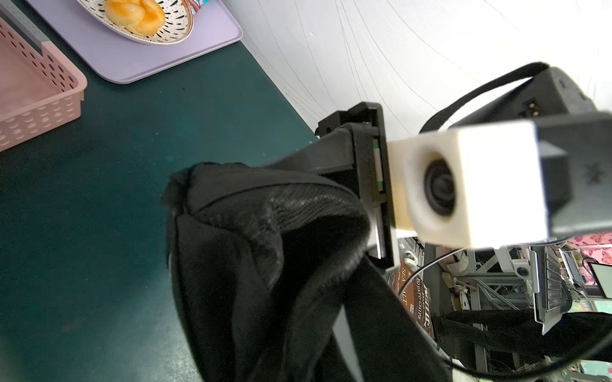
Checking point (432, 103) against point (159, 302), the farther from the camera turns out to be point (432, 103).
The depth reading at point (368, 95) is 59.2 centimetres.
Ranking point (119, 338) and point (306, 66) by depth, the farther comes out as point (306, 66).
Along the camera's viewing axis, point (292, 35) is 57.2 centimetres out.
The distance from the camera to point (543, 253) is 45.5 centimetres.
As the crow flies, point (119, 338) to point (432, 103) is 74.4 centimetres.
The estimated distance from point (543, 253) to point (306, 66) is 69.0 centimetres.
